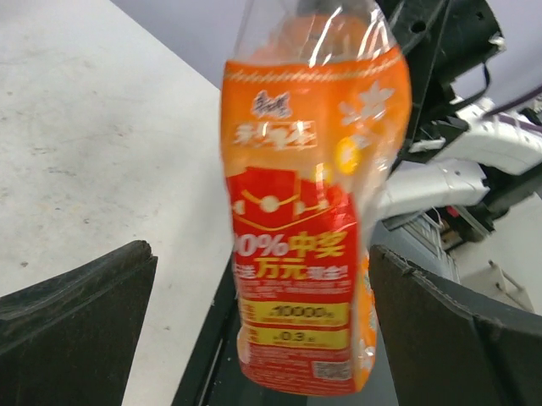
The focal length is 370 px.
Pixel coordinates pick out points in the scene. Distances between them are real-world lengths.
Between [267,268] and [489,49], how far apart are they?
0.268 meters

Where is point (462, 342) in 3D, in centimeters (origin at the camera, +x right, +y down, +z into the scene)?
(3.9, 2.8, 7.3)

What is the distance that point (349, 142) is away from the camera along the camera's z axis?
0.334 feet

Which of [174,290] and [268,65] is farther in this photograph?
[174,290]

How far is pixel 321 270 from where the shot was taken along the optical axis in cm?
10.6

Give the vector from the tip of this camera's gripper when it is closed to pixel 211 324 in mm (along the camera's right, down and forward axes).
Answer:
(-68, 129, 293)

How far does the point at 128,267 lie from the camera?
0.122 m

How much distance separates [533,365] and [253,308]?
0.079 m

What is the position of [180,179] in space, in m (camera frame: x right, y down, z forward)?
(-0.131, -0.034, 0.533)

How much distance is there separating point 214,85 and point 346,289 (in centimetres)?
73.0

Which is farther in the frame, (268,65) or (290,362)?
(290,362)

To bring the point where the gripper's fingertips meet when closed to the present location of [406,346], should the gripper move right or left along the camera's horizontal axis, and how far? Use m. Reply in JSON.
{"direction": "right", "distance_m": 0.044}

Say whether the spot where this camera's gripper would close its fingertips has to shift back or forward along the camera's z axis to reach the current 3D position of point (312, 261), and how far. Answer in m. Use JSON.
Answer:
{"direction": "back", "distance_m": 0.044}

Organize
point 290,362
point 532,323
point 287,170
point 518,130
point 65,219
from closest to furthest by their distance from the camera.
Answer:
point 532,323 → point 287,170 → point 290,362 → point 65,219 → point 518,130

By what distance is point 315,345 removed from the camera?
0.121m

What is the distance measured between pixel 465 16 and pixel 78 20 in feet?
1.840

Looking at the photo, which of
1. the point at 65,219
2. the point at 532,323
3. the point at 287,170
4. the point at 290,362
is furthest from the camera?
the point at 65,219

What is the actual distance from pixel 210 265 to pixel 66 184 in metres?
0.198

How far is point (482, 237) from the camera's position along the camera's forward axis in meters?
1.425

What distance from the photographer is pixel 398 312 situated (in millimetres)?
112

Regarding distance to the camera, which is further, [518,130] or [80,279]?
[518,130]

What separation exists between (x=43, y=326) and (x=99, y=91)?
52.1cm

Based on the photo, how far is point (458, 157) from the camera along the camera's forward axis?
16.52 inches

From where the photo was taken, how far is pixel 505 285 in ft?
6.940

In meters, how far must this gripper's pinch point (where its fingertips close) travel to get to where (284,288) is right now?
0.040

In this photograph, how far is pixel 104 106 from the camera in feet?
1.693

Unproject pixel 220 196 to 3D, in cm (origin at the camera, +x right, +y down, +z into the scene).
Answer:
(-7.8, -1.0, 56.7)
